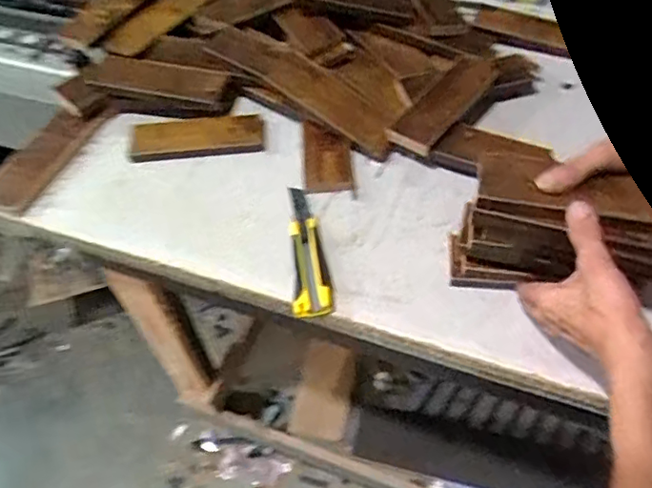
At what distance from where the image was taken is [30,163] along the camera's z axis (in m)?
0.77

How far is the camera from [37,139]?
30.37 inches

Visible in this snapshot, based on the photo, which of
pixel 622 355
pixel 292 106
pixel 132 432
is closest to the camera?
pixel 622 355

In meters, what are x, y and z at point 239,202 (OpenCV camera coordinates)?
(-0.106, -0.051, 0.712)

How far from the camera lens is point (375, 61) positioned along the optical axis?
854 mm

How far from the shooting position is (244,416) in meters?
1.29

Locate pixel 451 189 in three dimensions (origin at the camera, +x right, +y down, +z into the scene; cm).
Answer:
(15.3, -6.7, 70.4)

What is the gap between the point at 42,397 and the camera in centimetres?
142.1

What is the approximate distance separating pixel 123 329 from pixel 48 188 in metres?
0.88

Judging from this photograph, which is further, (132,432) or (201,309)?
(132,432)

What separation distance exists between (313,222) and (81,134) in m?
0.37

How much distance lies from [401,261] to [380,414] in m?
0.78

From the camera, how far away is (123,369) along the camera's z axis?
4.877ft

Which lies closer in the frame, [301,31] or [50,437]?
[301,31]

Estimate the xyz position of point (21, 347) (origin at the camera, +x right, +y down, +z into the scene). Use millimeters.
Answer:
(-806, 274, 1528)

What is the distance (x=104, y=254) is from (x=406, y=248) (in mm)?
369

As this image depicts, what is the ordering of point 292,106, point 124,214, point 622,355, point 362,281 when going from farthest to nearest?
point 292,106, point 124,214, point 362,281, point 622,355

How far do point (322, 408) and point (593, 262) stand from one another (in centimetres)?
98.9

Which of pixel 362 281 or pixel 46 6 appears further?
pixel 46 6

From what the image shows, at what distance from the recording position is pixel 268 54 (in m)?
0.86

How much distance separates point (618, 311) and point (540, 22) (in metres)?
0.70

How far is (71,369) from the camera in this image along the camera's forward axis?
1.47 metres

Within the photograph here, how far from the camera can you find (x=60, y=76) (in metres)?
0.86
